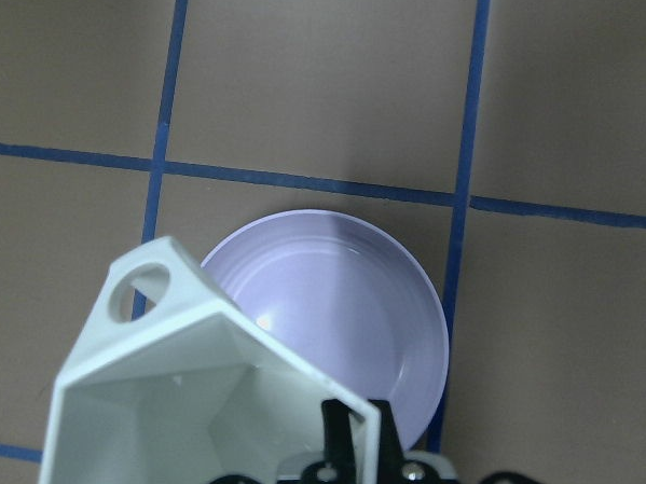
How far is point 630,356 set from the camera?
0.37 m

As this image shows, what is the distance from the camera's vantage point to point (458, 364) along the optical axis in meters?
0.38

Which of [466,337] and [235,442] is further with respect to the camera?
[466,337]

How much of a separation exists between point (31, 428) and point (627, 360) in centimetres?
46.4

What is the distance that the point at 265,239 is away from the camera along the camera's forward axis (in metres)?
0.37

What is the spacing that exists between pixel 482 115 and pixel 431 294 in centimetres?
14.4

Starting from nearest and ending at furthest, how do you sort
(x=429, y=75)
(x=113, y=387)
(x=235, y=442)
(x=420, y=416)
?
(x=113, y=387)
(x=235, y=442)
(x=420, y=416)
(x=429, y=75)

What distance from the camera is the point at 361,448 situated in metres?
0.13

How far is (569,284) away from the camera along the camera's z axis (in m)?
0.37

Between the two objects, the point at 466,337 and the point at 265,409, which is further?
the point at 466,337

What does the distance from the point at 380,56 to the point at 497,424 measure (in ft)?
0.97

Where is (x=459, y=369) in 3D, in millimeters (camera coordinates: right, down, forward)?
(104, 96, 377)

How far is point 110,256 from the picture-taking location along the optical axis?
0.40m

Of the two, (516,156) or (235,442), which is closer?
(235,442)

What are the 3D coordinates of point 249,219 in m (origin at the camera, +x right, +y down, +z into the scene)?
(-0.057, -0.018, 0.391)

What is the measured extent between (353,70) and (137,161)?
18.5 cm

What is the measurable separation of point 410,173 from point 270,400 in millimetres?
231

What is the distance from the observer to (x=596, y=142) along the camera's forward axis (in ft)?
1.23

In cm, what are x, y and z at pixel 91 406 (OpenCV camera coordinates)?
(-7.0, 5.0, 15.1)

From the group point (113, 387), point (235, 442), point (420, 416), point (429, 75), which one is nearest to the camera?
point (113, 387)

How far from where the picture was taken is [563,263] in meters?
0.38

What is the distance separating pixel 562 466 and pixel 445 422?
9.2 cm

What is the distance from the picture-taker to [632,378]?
1.212 feet
